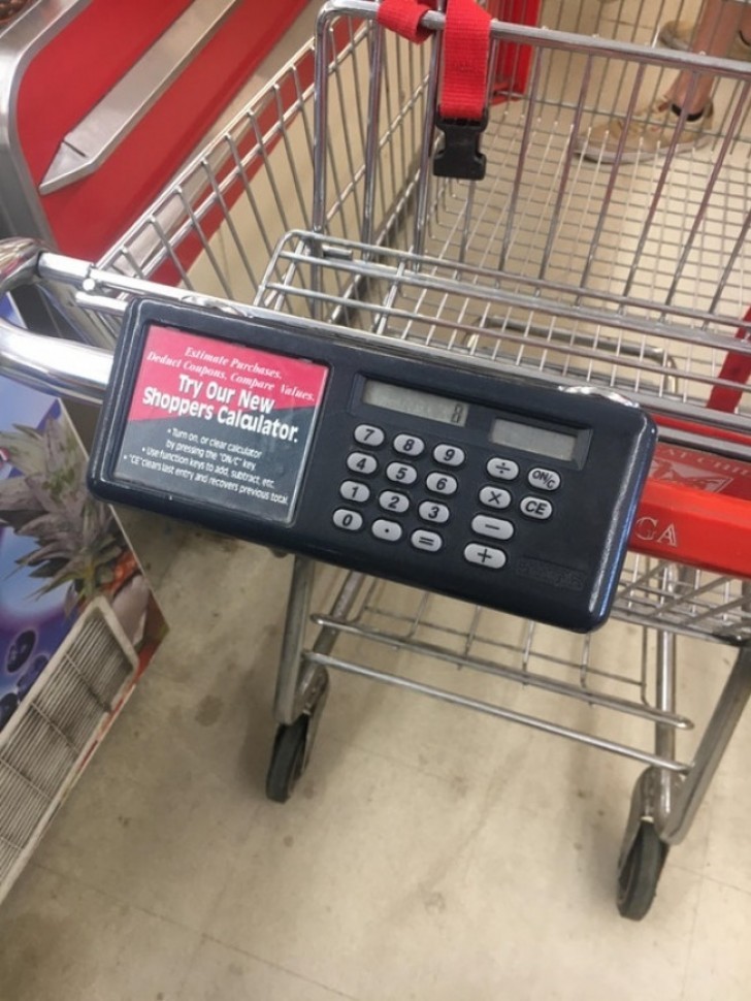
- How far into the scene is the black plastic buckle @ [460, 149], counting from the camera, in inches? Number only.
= 31.0
